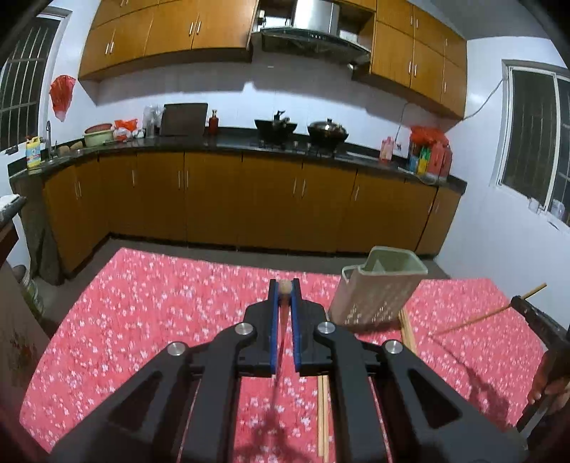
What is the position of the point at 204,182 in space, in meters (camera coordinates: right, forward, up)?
(-0.508, 1.312, 0.316)

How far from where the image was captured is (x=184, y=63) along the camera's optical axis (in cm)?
130.6

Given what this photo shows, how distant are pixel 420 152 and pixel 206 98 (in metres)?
2.03

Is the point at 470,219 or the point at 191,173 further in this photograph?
the point at 470,219

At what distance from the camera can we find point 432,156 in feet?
5.14

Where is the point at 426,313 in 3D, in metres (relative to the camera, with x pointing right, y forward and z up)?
(0.322, 0.393, -0.184)

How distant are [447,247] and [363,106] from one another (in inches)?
60.72

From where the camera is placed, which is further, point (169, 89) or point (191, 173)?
point (169, 89)

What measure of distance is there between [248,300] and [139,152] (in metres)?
1.35

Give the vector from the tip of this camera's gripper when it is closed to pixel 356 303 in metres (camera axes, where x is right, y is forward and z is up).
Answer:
(0.109, 0.174, -0.072)

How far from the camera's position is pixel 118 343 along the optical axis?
232 mm

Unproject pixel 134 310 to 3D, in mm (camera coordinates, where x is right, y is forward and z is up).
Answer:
(-262, 299, -135)

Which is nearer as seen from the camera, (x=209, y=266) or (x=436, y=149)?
(x=209, y=266)

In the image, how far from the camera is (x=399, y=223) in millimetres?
1589

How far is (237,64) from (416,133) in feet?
5.73

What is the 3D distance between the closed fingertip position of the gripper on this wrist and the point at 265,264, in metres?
1.39

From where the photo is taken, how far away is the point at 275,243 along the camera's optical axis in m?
1.59

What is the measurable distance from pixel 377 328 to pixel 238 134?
5.747 ft

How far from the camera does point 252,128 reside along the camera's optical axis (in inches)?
66.05

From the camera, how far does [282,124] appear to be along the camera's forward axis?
1335 millimetres

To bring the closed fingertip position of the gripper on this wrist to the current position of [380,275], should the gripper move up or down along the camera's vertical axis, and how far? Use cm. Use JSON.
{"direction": "down", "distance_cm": 2.4}

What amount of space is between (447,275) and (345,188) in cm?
135.3

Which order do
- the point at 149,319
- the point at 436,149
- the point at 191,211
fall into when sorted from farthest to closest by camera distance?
the point at 436,149 → the point at 191,211 → the point at 149,319

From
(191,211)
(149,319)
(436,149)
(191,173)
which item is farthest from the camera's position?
(436,149)

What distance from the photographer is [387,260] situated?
0.34 metres

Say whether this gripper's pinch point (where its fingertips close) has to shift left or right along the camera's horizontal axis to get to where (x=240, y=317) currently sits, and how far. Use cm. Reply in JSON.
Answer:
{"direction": "left", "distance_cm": 7.4}

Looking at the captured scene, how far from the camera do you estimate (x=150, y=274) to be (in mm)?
383
